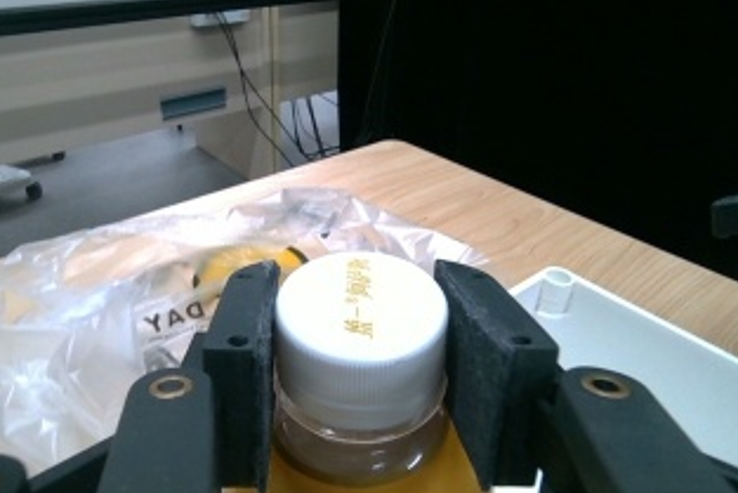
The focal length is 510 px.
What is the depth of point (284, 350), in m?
0.089
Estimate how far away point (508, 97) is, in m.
1.395
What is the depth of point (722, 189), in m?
1.038
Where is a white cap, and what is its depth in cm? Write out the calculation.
Position in the image: (361, 305)
Opposite edges: (277, 342), (444, 342)
Apparent size = 444 - 277 = 167 px
Physical size ~ 2.8 cm
Distance from the camera = focal length * physical size / apparent size = 510 * 2.8 / 167 = 8.6 cm
